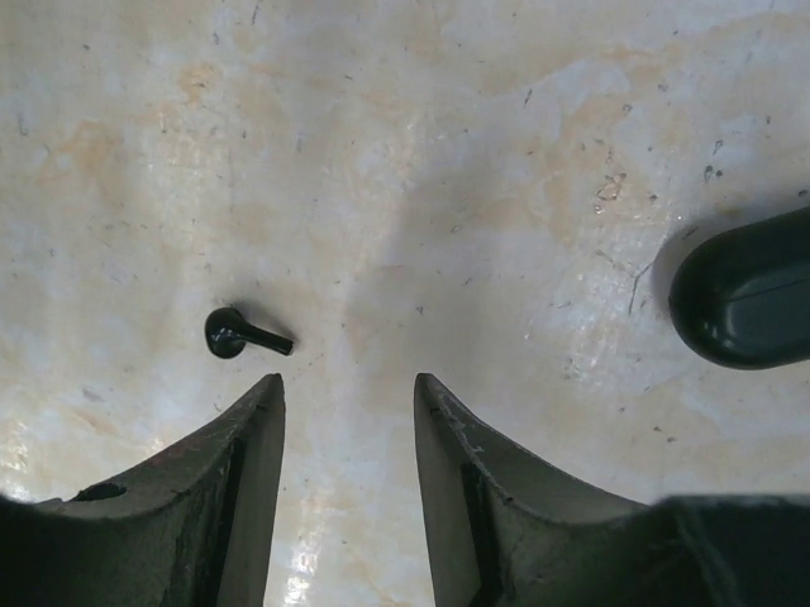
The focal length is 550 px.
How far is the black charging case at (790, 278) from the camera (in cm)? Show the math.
Real span ≈ 3.7 cm
Edges: (777, 218), (808, 356)
Span in pixels = sqrt((808 - 777)^2 + (356 - 218)^2) = 141 px
Distance = focal length * real span / span in pixels = 550 * 3.7 / 141 = 14.4 cm
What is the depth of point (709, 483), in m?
0.18
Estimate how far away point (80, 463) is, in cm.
24.0
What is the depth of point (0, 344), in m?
0.23
